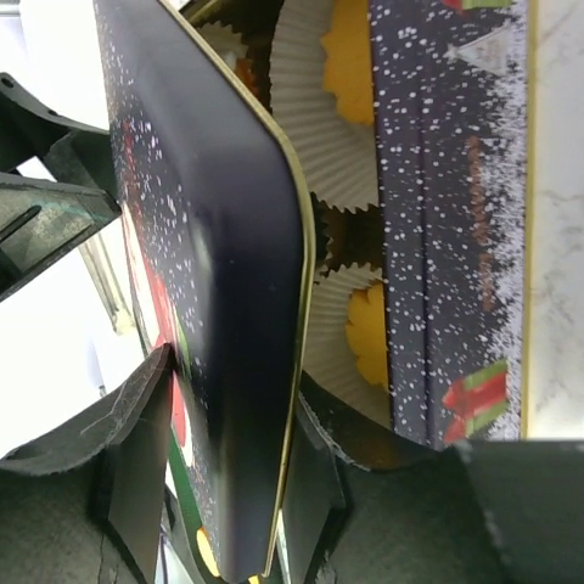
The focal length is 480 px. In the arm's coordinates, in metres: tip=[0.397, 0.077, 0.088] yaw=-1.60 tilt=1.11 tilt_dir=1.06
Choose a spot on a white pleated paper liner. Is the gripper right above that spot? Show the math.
White pleated paper liner: at (330, 359)
Spot straight below the gripper: (401, 303)
Gap right in the picture ≈ -0.017 m
Gap up in the picture ≈ -0.030 m
Picture right, in the arm's axes = (cos(yaw), sin(yaw)) = (cos(-1.60), sin(-1.60)) = (-0.029, -1.000)
Picture up, in the arm's axes = (-sin(yaw), cos(yaw)) = (1.000, -0.029)
Move = gap right * picture right + gap up * picture up = -0.017 * (-0.029, -1.000) + (-0.030) * (1.000, -0.029) = (-0.030, 0.018) m
New position = tip + move = (0.397, 0.077) + (-0.030, 0.018) = (0.367, 0.095) m
Length of the move = sqrt((-0.030)^2 + 0.018^2) = 0.035 m
Lined up (within 0.02 m)? 0.035 >= 0.02, so no
